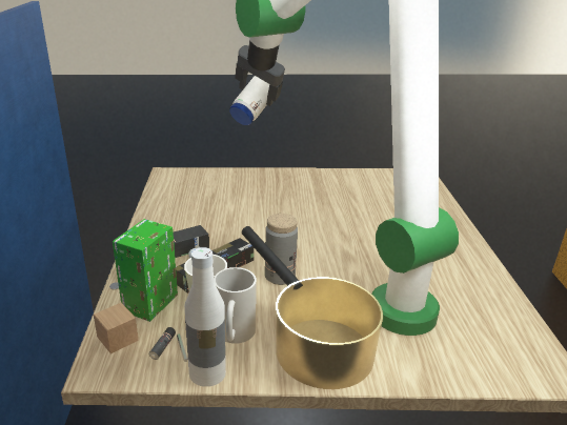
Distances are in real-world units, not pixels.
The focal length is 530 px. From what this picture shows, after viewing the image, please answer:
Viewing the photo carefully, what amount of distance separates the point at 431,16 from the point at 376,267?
53.2cm

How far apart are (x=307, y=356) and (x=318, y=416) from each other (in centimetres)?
91.2

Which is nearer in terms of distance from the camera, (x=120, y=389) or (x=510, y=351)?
(x=120, y=389)

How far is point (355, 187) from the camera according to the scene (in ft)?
4.864

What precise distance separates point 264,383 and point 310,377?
0.074 m

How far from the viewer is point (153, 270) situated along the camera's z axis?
3.036 ft

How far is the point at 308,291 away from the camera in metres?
0.944

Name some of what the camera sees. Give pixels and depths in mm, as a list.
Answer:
- pot [322, 321]: 975 mm
- box [146, 268]: 905 mm
- battery [162, 343]: 883 mm
- bottle [205, 323]: 767 mm

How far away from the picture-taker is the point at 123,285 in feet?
3.087

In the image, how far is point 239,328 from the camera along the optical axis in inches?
35.55

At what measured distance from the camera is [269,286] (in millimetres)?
1067

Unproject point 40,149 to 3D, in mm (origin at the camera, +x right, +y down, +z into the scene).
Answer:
(-640, -165, 1349)

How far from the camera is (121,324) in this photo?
2.850ft

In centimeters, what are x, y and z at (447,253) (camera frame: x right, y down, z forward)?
(27.4, 6.8, 92.0)

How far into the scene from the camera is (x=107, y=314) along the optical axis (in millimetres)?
888

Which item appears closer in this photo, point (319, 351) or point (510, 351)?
point (319, 351)

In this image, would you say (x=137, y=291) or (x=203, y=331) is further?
(x=137, y=291)

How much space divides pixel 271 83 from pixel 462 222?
574mm
